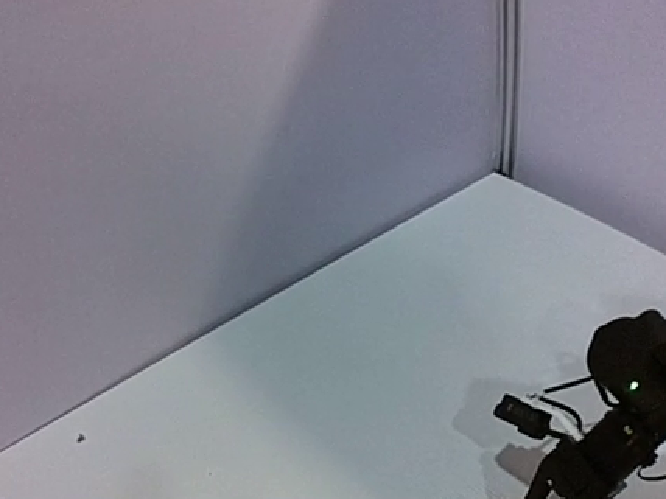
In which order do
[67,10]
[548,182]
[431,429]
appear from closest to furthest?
[67,10]
[431,429]
[548,182]

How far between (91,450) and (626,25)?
984 mm

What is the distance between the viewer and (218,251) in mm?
693

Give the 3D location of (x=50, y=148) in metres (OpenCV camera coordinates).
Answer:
(-0.291, -0.110, 0.492)

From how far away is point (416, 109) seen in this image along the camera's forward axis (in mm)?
822

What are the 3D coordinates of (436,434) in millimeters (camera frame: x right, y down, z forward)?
(117, 206, 561)

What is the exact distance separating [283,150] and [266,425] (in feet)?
1.156

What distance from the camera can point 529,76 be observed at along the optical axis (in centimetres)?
90.7

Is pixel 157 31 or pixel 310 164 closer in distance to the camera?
pixel 157 31

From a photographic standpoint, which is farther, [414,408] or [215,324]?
[215,324]

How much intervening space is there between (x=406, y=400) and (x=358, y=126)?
39.2 cm

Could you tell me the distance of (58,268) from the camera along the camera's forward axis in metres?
0.550

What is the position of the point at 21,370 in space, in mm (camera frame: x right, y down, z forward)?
(-383, 144, 560)

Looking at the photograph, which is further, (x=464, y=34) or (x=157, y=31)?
(x=464, y=34)

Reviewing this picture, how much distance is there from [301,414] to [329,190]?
33.0 centimetres

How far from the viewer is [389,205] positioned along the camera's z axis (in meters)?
0.879

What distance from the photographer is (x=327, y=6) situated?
2.091ft

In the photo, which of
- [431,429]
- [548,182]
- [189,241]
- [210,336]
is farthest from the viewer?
[548,182]

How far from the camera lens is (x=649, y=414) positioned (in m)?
0.365

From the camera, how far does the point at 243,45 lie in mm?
590

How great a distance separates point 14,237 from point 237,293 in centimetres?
32.8

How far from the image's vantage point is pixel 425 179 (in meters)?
0.914

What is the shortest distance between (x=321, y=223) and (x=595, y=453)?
51.4cm
